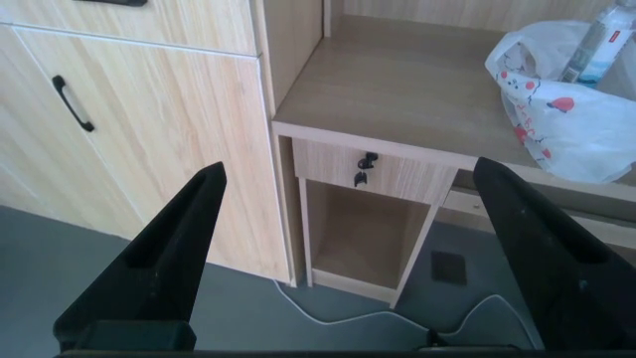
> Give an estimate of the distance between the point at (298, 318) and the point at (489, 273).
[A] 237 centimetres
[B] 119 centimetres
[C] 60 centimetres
C
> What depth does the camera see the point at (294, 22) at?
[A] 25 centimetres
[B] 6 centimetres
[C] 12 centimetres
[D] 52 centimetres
D
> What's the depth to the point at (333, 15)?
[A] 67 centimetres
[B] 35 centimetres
A
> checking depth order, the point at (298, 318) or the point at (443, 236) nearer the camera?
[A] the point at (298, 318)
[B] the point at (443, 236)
A
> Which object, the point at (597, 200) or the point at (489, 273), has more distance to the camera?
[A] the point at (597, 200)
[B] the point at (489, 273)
B
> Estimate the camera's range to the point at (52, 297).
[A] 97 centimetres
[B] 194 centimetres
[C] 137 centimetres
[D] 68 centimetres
A
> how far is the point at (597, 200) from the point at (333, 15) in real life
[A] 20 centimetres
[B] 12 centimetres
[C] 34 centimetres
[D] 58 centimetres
D
